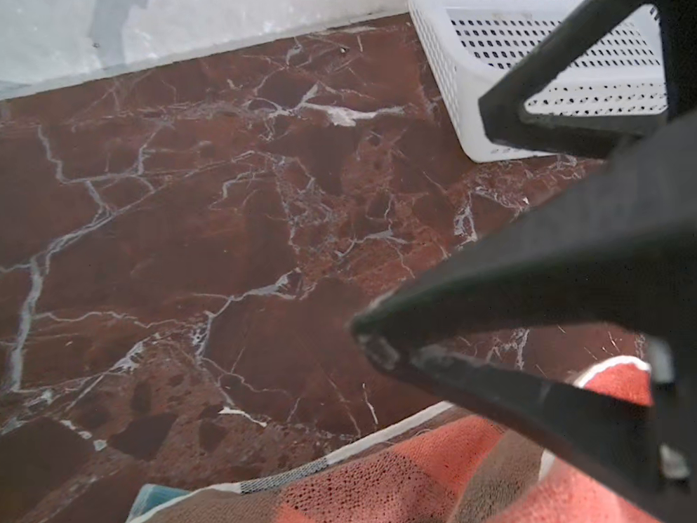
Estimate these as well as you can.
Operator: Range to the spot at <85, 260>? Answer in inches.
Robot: 13.8 in
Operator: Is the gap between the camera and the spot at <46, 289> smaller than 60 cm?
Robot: yes
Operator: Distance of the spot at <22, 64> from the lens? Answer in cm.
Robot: 45.4 cm
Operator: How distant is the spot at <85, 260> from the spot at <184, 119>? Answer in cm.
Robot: 12.7 cm
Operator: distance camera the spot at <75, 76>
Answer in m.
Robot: 0.462 m
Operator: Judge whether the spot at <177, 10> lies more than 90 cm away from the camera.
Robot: no
